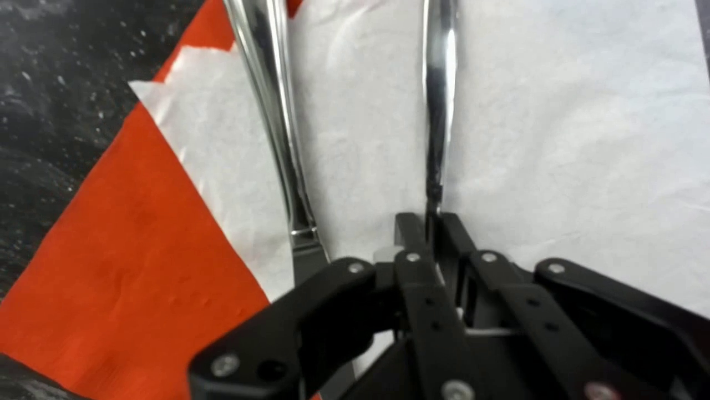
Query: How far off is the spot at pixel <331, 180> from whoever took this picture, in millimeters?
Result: 160 millimeters
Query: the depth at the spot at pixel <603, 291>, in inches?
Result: 4.3 inches
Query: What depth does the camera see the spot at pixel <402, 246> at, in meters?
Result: 0.150 meters
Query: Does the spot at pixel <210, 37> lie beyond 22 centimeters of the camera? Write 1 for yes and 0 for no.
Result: 0
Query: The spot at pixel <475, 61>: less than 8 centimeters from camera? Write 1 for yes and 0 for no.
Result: 0
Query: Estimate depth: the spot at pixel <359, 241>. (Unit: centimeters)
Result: 16.9 centimeters
